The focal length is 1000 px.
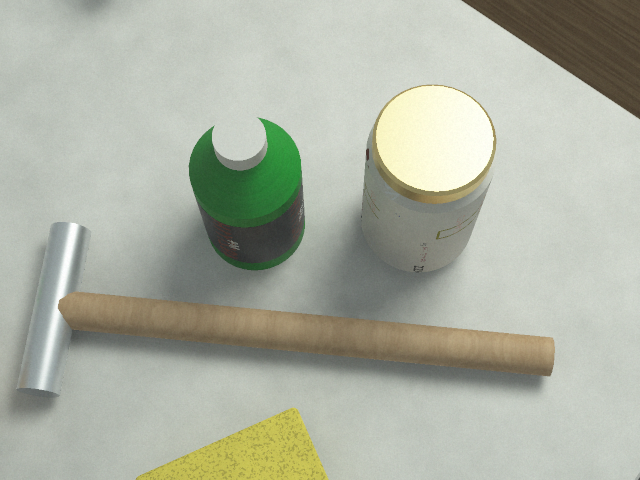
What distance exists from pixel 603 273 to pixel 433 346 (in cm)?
13.2

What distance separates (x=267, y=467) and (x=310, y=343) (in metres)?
0.081

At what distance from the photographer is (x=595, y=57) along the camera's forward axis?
3.349ft

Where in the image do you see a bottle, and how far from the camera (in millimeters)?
[249, 190], 569 millimeters

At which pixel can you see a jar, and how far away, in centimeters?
(426, 176), 54.7 centimeters

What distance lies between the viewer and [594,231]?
674 millimetres

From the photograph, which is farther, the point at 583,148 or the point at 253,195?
the point at 583,148

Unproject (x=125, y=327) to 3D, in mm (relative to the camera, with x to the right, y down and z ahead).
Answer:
(-123, 55, 633)

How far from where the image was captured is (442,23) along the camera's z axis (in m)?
0.731

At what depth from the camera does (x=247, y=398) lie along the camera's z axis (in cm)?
63.7

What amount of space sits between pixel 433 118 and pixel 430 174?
34 mm

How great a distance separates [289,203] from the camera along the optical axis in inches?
23.26

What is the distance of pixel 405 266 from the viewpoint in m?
0.651

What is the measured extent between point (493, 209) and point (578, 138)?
0.082m

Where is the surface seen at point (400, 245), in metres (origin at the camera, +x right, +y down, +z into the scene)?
(0.050, 0.003, 0.619)

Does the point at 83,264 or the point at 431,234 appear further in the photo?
the point at 83,264

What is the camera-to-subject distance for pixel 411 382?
64.0 cm

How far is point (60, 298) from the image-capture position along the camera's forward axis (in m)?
0.635

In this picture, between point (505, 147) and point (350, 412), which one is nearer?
point (350, 412)
